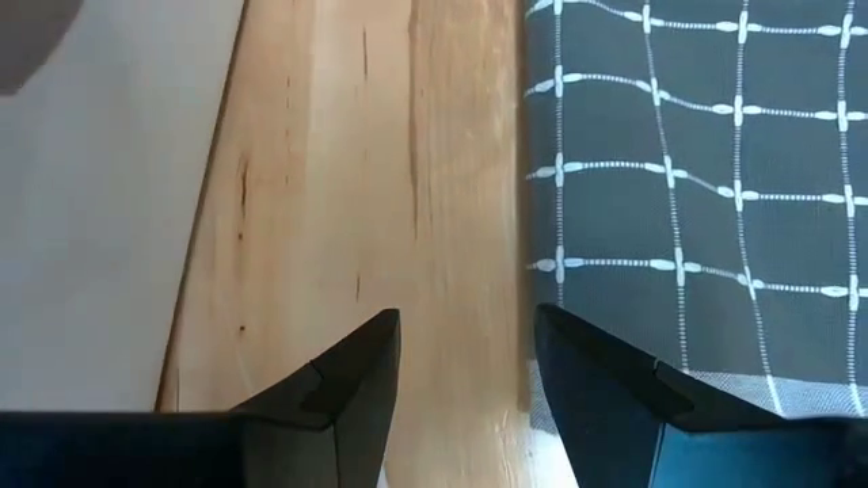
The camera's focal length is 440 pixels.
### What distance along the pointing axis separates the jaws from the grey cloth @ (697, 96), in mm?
68

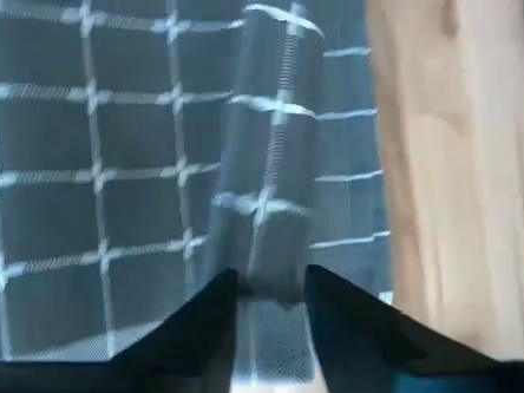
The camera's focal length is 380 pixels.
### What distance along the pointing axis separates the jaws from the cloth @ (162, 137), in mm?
52

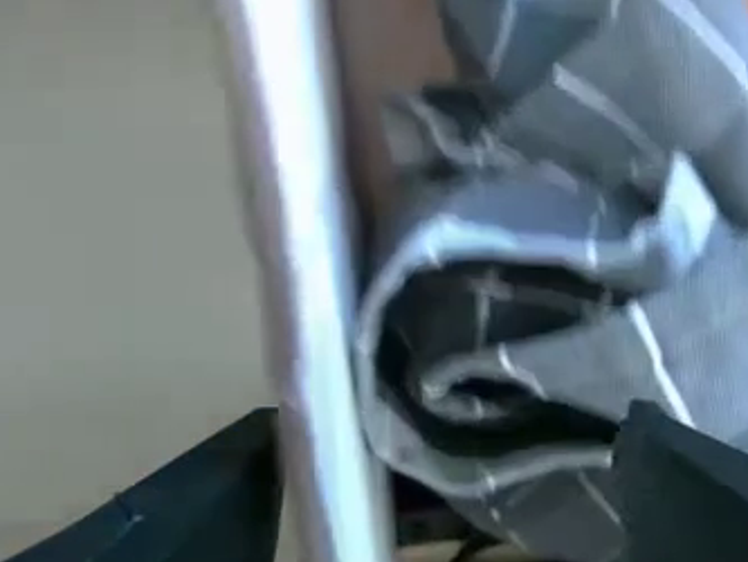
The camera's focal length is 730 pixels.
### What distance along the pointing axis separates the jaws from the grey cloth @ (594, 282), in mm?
69

